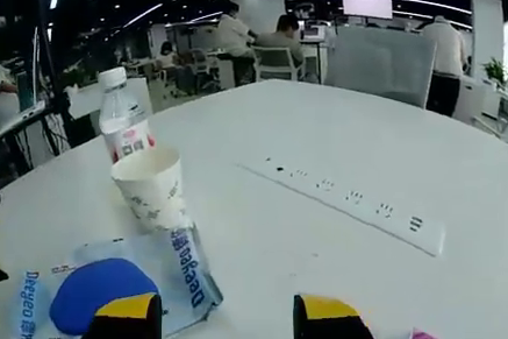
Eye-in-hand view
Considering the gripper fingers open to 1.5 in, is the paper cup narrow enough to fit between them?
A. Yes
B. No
B.
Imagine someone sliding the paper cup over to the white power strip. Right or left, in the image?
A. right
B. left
A.
